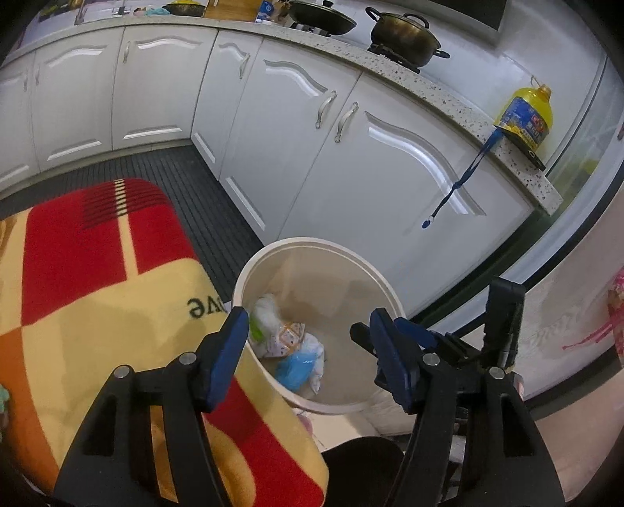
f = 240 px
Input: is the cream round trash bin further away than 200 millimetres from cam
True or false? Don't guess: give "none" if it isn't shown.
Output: true
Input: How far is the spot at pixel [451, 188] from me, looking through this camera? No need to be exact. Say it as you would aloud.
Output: three hundred seventy-one millimetres
